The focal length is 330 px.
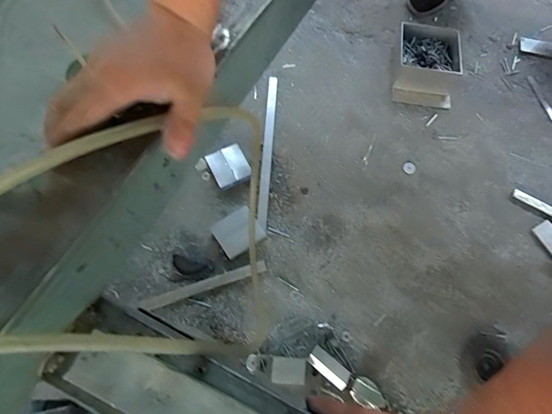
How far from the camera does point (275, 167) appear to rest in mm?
779

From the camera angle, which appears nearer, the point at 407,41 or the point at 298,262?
the point at 298,262

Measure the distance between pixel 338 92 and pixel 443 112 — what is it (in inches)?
10.78

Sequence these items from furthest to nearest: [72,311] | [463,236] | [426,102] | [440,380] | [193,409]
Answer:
[426,102]
[463,236]
[440,380]
[72,311]
[193,409]

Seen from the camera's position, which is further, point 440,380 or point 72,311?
point 440,380

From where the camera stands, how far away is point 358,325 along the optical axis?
643mm

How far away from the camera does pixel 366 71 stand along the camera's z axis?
87.1cm

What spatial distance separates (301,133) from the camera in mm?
808

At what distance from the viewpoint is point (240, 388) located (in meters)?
0.295

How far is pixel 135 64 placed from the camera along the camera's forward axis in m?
0.272

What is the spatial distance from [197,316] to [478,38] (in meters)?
1.044

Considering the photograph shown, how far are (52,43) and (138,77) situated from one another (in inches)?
37.21

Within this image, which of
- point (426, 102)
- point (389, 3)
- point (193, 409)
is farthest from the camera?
point (389, 3)

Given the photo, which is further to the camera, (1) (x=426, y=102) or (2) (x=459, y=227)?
(1) (x=426, y=102)

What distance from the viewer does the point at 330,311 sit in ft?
2.157

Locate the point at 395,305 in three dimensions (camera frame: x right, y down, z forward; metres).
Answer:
(0.246, 0.202, 0.653)

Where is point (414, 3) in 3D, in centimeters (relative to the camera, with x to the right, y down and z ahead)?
(41.1, -60.1, 93.8)

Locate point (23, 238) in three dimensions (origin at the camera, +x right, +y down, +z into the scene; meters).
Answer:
(-0.181, 0.023, 0.263)

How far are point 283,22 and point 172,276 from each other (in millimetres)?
525

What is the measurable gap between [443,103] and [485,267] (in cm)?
42.3

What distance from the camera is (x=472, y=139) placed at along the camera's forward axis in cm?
78.3

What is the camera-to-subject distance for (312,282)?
68.0 cm

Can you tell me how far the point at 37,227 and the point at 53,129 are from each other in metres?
0.077
